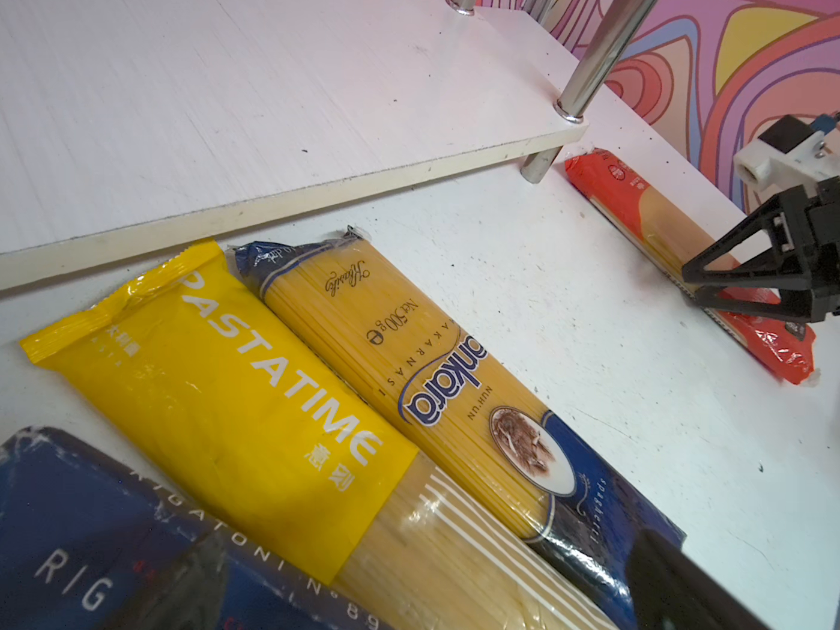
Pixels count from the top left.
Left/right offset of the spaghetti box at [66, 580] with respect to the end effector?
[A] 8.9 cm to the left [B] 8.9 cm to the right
A
